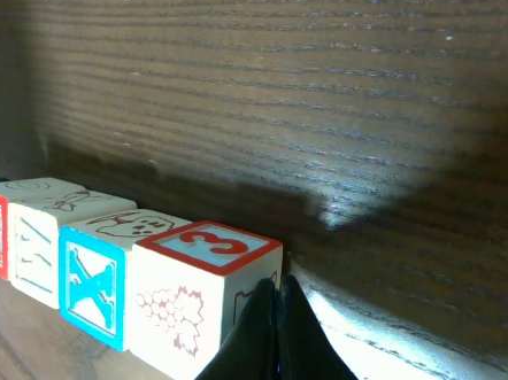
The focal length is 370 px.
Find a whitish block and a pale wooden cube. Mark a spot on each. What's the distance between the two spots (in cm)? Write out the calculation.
Whitish block: at (100, 238), depth: about 10.1 cm
Pale wooden cube: at (199, 265), depth: about 8.6 cm
Offset across the image: about 3.0 cm
Depth offset = 10.1 - 8.6 = 1.5 cm
Distance = sqrt(offset across the image^2 + depth offset^2) = sqrt(3.0^2 + 1.5^2) = 3.4 cm
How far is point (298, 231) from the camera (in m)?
0.11
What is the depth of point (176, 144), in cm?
12.6
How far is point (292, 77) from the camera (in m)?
0.10
